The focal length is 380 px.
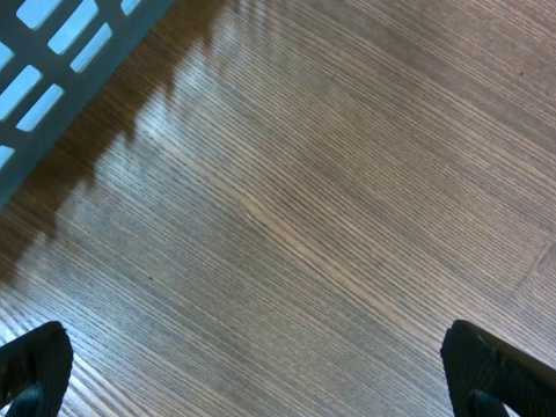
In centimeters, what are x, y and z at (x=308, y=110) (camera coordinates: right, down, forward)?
(1.8, -5.9, 22.9)

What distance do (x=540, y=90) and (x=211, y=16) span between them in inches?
8.20

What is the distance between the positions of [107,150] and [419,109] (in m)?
0.191

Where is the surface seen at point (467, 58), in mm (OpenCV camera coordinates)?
(117, -93, 237)

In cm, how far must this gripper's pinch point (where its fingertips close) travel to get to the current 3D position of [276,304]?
12.6

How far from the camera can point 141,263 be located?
8.51 inches

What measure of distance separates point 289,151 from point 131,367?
156mm

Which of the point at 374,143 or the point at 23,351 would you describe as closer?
the point at 23,351

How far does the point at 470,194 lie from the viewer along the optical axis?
0.755 ft

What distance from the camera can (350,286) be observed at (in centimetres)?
22.2

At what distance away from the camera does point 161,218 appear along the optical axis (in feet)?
0.718

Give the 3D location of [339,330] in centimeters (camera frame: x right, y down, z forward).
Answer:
(3.6, 7.1, 22.0)

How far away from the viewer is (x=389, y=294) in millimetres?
223

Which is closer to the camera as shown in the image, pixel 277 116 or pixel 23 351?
pixel 23 351

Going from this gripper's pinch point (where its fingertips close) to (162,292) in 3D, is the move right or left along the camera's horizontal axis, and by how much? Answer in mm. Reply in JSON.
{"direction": "left", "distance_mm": 62}

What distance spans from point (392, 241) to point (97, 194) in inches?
6.95

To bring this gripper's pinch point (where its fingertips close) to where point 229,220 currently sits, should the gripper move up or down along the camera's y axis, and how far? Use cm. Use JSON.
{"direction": "up", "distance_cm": 2.7}

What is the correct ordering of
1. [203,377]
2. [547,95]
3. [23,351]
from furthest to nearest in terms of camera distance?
[547,95] > [203,377] > [23,351]

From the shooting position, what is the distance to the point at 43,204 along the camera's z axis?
0.215 m

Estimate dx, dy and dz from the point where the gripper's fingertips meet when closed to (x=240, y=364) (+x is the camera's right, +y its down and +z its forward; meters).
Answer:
(-0.016, 0.056, 0.120)

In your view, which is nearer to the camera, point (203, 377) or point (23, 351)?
point (23, 351)

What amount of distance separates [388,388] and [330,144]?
0.146 metres

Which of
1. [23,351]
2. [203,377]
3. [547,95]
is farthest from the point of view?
[547,95]

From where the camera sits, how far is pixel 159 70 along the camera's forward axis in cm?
22.5

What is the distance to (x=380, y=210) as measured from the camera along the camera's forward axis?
226 millimetres

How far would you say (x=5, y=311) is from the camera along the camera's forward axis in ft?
0.688

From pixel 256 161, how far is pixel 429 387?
165mm
